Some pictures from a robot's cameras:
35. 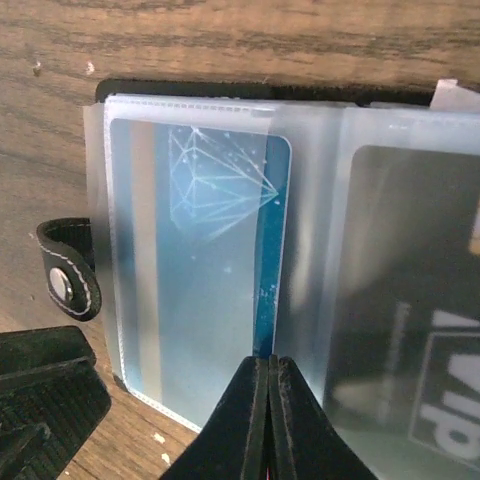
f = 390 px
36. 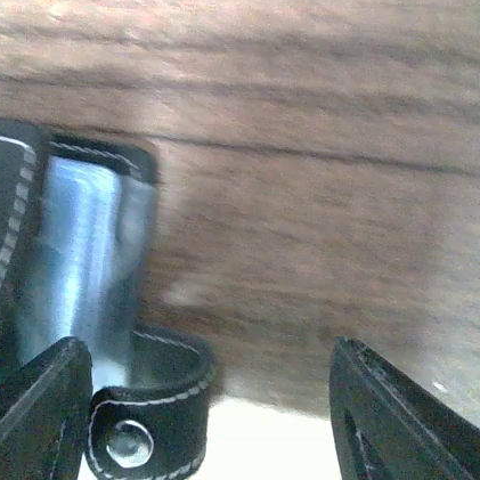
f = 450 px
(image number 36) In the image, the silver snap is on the left.
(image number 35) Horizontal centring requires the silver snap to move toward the right.
